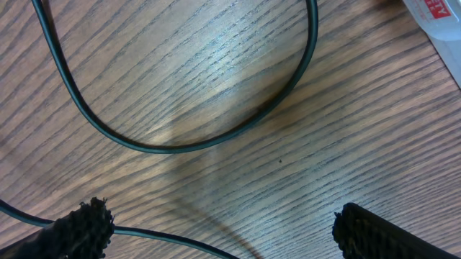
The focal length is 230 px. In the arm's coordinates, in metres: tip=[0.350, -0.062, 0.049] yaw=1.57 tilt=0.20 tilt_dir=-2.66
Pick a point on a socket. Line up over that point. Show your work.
Socket: at (436, 17)
Spot straight below the gripper: (237, 160)
Gap right in the image: about 0.076 m
Gap up in the image: about 0.077 m
Image right, in the arm's axes = (cos(yaw), sin(yaw)) = (cos(1.57), sin(1.57)) = (0.001, 1.000)
Image up, in the arm's axes = (-sin(yaw), cos(yaw)) = (-1.000, 0.001)
Move = gap right * image right + gap up * image up = 0.076 * (0.001, 1.000) + 0.077 * (-1.000, 0.001) = (-0.077, 0.076) m
Target = tip + move = (0.350, -0.062) + (-0.077, 0.076) = (0.273, 0.014) m
Length of the move = sqrt((-0.077)^2 + 0.076^2) = 0.108 m
Lined up to begin with (within 0.02 m)? 0.108 >= 0.02, so no
